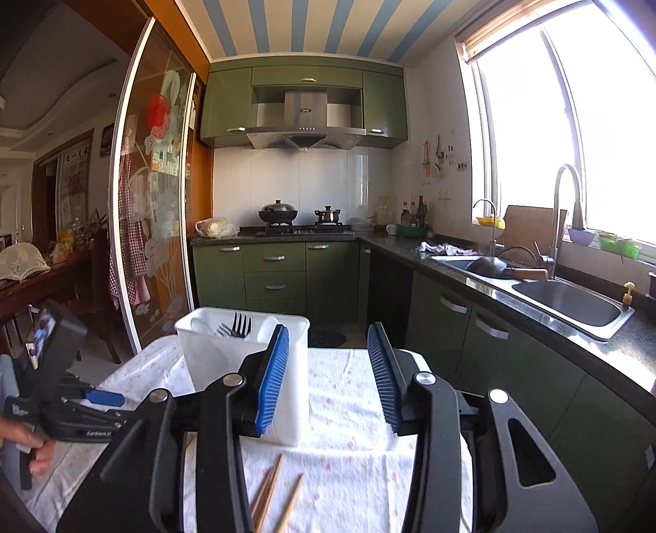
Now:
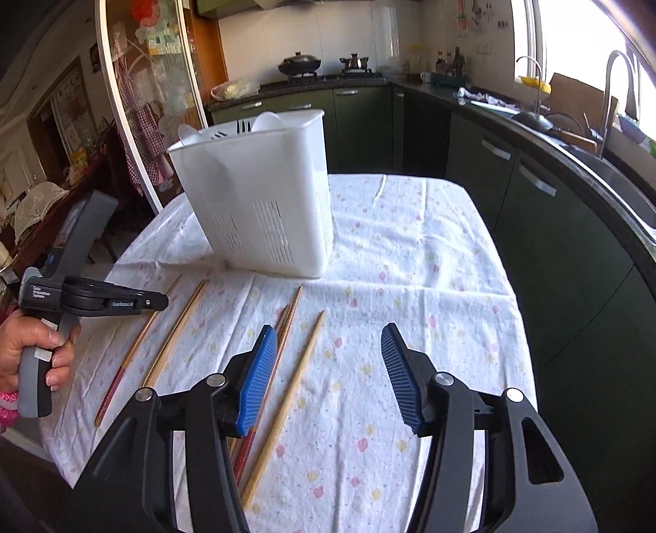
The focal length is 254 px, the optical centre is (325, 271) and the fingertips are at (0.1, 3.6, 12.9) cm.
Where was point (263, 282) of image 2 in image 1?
[249, 446]
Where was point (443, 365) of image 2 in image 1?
[404, 506]
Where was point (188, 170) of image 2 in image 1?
[194, 353]
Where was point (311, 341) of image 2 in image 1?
[294, 496]
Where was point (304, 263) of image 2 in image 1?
[285, 436]
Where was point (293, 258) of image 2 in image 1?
[277, 432]
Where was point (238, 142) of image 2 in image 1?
[242, 343]
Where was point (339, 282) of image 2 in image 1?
[315, 451]
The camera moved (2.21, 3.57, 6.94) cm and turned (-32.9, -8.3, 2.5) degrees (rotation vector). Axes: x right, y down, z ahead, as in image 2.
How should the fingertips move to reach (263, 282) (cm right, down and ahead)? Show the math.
Match in image 1: (249, 446)
Lens distortion: too large to triangulate
Depth by eye: about 27.0 cm
Right of the camera: about -6.8 cm
Down from the camera: about 1.3 cm
Offset = (right, down, depth) - fingertips = (-6.8, 1.3, 27.0) - (0.1, 3.6, 12.9) = (-6.9, -2.3, 14.1) cm
Between the fingers? no
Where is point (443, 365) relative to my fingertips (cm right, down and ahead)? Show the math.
Match in image 1: (404, 506)
Lens distortion: too large to triangulate
Depth by eye: about 18.5 cm
Right of the camera: about 9.9 cm
Down from the camera: about 7.9 cm
Offset = (right, down, depth) - fingertips = (9.9, 7.9, 18.5) - (0.1, 3.6, 12.9) = (9.8, 4.3, 5.6) cm
Between the fingers? no
